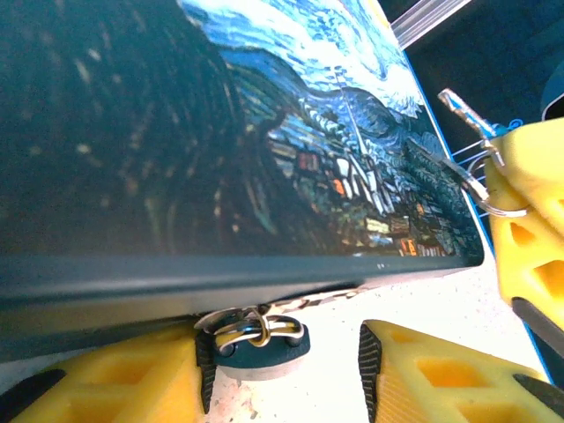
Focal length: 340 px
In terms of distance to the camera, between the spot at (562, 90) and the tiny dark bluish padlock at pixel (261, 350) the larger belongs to the spot at (562, 90).
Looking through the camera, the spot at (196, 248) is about 4 cm away.
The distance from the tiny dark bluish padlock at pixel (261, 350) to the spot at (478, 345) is 27 cm.
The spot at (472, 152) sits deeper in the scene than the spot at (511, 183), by 48 cm.
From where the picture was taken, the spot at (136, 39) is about 4 cm away.
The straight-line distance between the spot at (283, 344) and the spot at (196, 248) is 6 cm.
